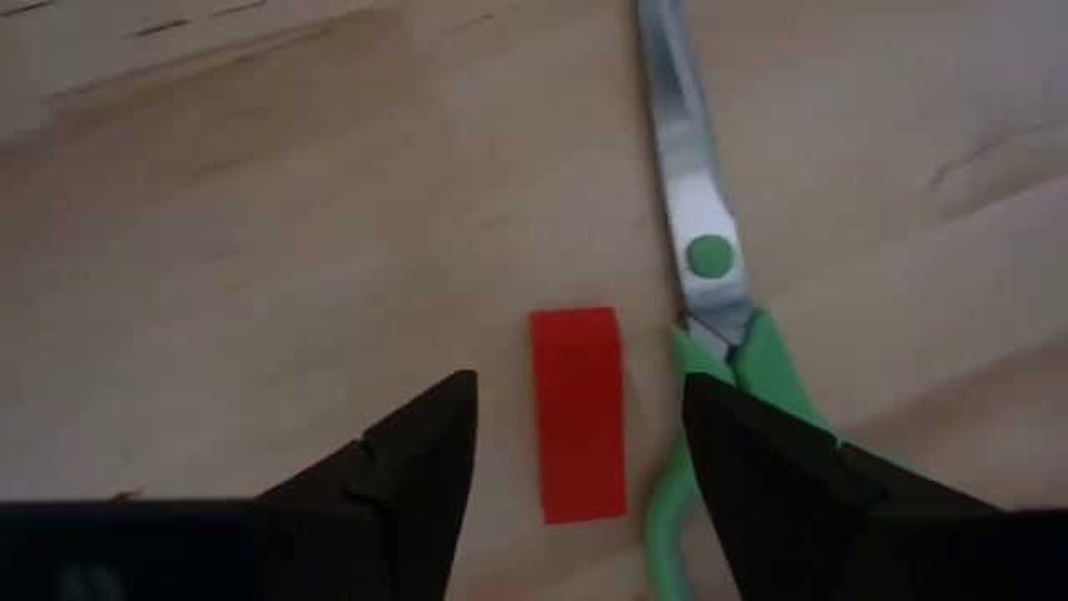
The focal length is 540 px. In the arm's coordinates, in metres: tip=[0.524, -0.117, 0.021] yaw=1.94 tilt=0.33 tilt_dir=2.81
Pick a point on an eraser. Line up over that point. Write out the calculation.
Eraser: pixel (579, 413)
Spot straight below the gripper: (566, 381)
Gap right in the image ≈ 0.003 m
Gap up in the image ≈ -0.008 m
Image right, in the arm's axes = (cos(yaw), sin(yaw)) = (cos(1.94), sin(1.94)) = (-0.361, 0.933)
Image up, in the arm's axes = (-sin(yaw), cos(yaw)) = (-0.933, -0.361)
Move = gap right × image right + gap up × image up = 0.003 × (-0.361, 0.933) + (-0.008) × (-0.933, -0.361) = (0.006, 0.006) m
Goal = tip + move = (0.524, -0.117) + (0.006, 0.006) = (0.530, -0.111) m
Length of the move = √(0.006² + 0.006²) = 0.008 m
Lined up already (within 0.02 m)? 0.008 < 0.02, so yes
